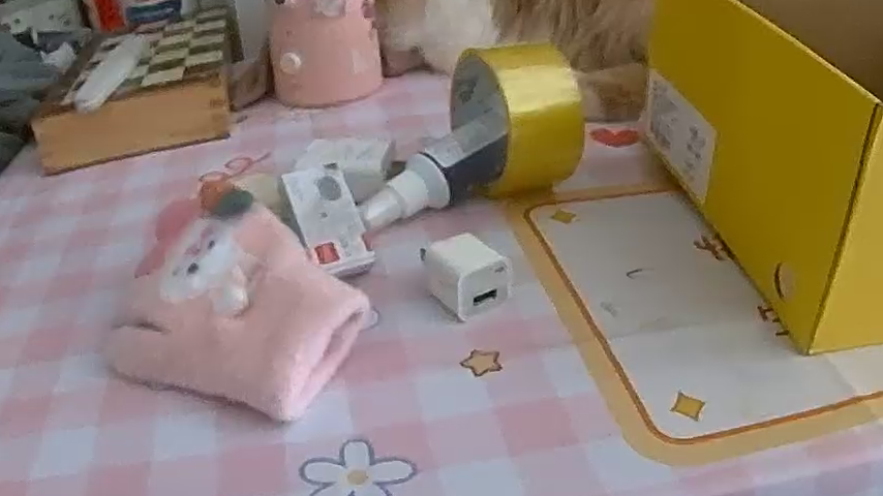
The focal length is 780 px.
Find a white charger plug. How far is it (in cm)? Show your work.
Position in the image: (469, 276)
Edges: (430, 291), (503, 254)
Size in the image = sqrt((503 - 430)^2 + (291 - 254)^2) = 82 px
True size ≈ 3.6 cm
Distance from the camera = focal length * true size / size in the image = 780 * 3.6 / 82 = 34.2 cm
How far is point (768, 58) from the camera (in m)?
0.292
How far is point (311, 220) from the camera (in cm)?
35.5
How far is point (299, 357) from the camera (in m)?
0.284
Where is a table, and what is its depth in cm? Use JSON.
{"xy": [178, 461], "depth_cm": 27.5}
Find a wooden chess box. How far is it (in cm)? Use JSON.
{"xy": [142, 94], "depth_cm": 49.9}
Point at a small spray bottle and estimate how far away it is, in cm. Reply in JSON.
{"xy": [425, 181], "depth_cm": 39.9}
